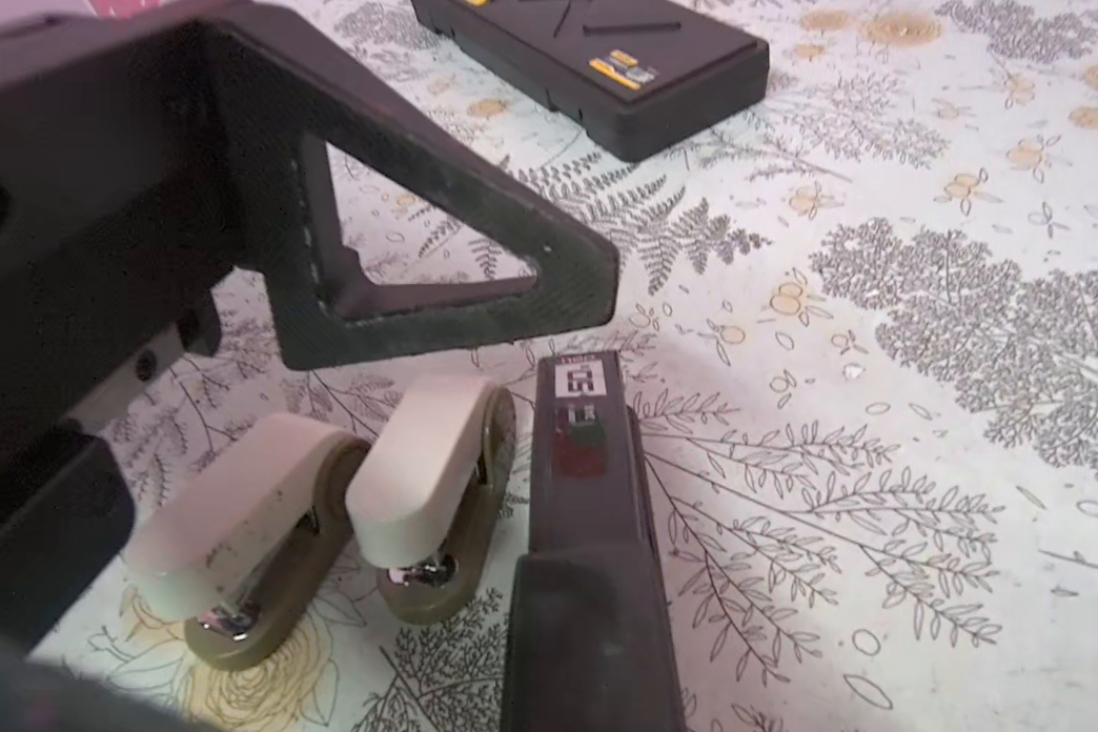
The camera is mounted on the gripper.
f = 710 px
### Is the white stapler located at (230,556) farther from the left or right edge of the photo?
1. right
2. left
1

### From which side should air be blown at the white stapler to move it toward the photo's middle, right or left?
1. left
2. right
1

